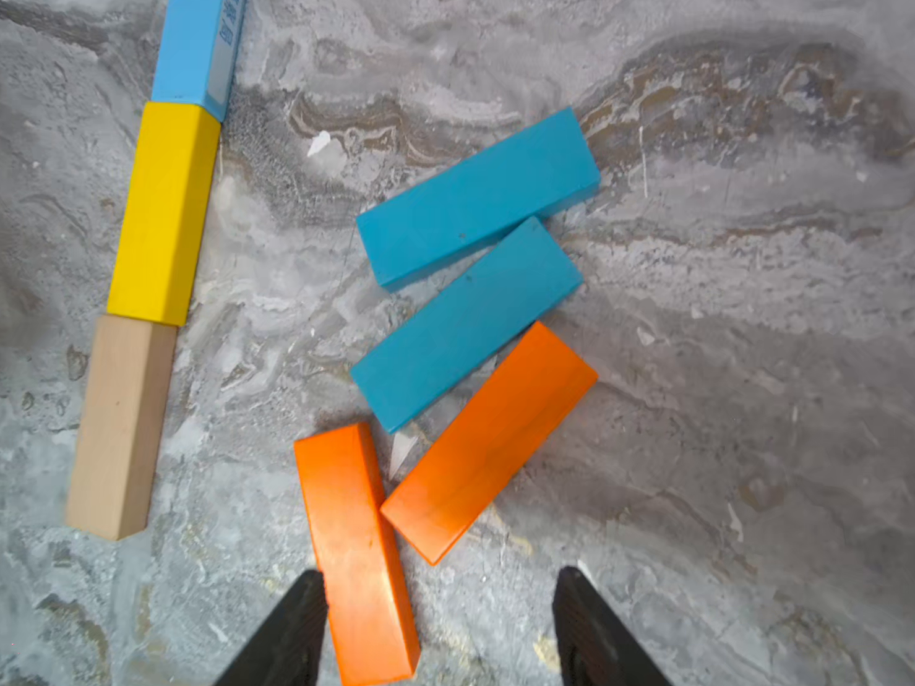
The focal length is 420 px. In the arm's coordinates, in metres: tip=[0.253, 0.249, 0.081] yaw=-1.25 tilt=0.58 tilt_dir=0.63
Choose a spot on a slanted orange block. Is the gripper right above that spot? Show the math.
Slanted orange block: at (489, 440)
Going straight down, the gripper lands at: (477, 520)
Error right in the image ≈ 0.005 m
Error up in the image ≈ 0.027 m
Image right, in the arm's axes = (cos(yaw), sin(yaw)) = (cos(-1.25), sin(-1.25)) = (0.315, -0.949)
Image up, in the arm's axes = (-sin(yaw), cos(yaw)) = (0.949, 0.315)
Move = error right × image right + error up × image up = 0.005 × (0.315, -0.949) + 0.027 × (0.949, 0.315) = (0.027, 0.004) m
New position = tip + move = (0.253, 0.249) + (0.027, 0.004) = (0.280, 0.253) m
Length of the move = √(0.027² + 0.004²) = 0.027 m
Lined up (within 0.02 m)? 0.027 ≥ 0.02, so no
